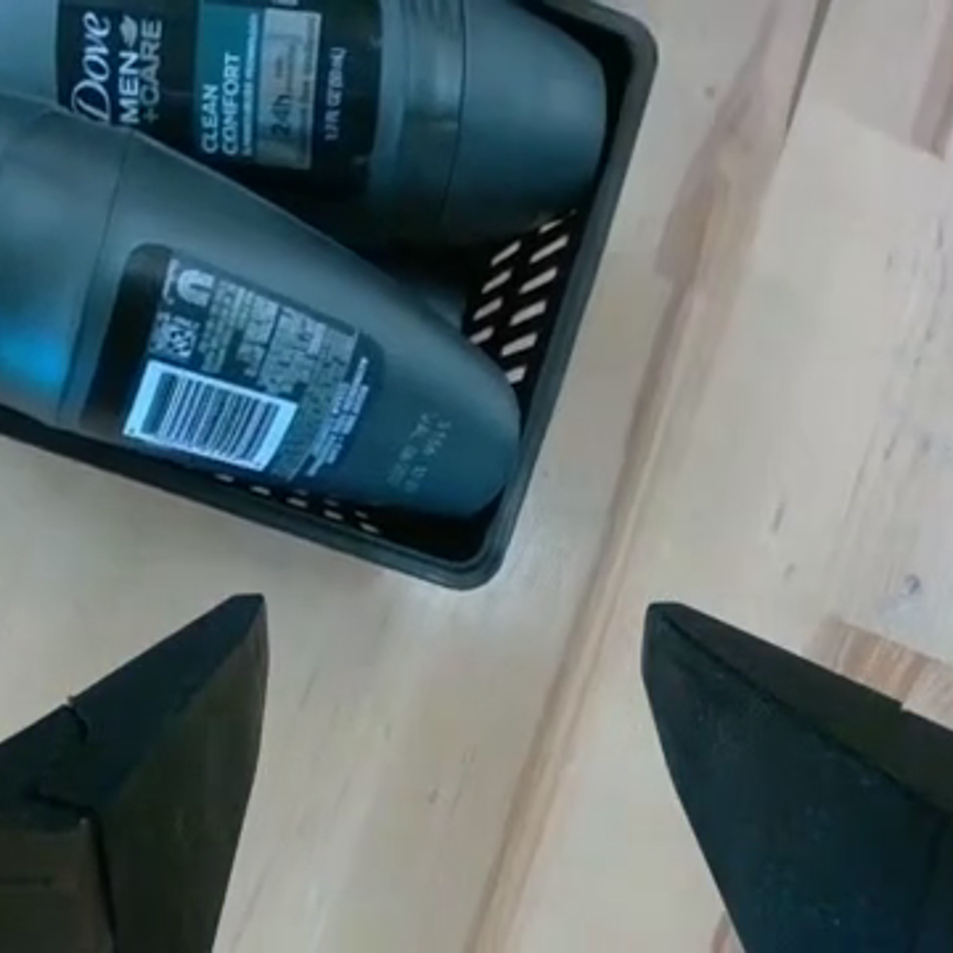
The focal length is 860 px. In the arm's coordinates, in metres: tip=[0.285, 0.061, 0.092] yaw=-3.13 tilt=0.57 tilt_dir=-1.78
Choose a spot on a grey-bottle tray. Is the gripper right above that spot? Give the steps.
Grey-bottle tray: pixel (544, 292)
Going straight down, the gripper lands at: (370, 646)
Gap right in the image ~ 0.028 m
Gap up in the image ~ 0.066 m
Image right, in the arm's axes = (cos(yaw), sin(yaw)) = (cos(-3.13), sin(-3.13)) = (-1.000, -0.012)
Image up, in the arm's axes = (-sin(yaw), cos(yaw)) = (0.012, -1.000)
Move = gap right * image right + gap up * image up = 0.028 * (-1.000, -0.012) + 0.066 * (0.012, -1.000) = (-0.027, -0.066) m
Goal = tip + move = (0.285, 0.061) + (-0.027, -0.066) = (0.258, -0.005) m
Length of the move = sqrt((-0.027)**2 + (-0.066)**2) = 0.071 m
Lined up (within 0.02 m)? 0.071 >= 0.02, so no
